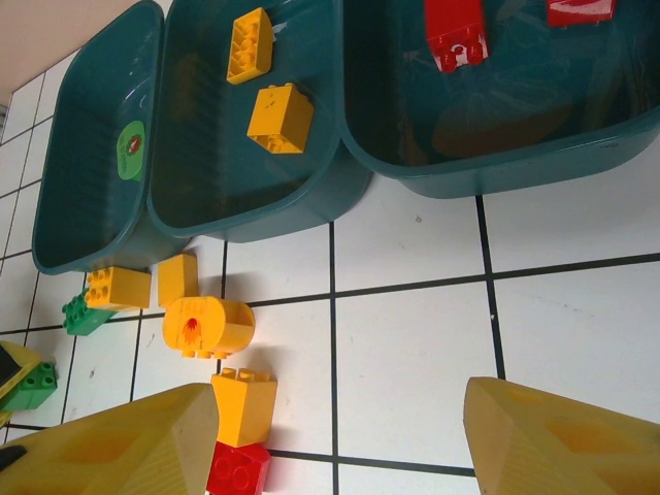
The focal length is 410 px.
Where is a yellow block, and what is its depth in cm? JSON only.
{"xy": [245, 392], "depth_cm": 25.2}
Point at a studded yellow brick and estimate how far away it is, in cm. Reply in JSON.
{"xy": [118, 289], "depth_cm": 34.2}
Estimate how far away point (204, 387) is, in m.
0.09
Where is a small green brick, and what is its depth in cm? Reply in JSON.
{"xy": [84, 320], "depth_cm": 37.7}
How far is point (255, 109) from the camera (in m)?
0.30
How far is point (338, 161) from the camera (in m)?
0.22
